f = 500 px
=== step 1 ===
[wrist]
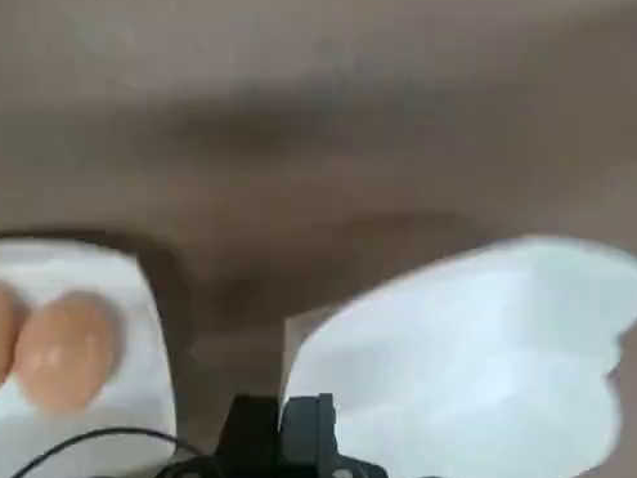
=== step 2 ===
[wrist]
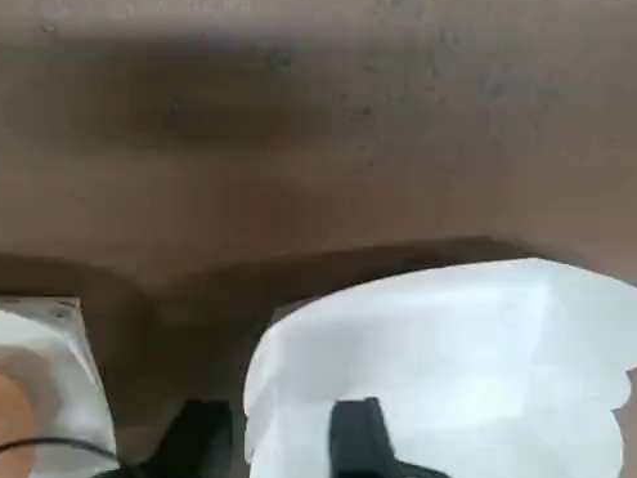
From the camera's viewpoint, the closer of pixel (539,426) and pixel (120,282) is pixel (120,282).
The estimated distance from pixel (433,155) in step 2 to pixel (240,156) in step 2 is 66 mm.
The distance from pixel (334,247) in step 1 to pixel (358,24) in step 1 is 110 mm.
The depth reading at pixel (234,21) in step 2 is 146 mm.
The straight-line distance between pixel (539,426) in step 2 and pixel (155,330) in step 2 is 163 mm.
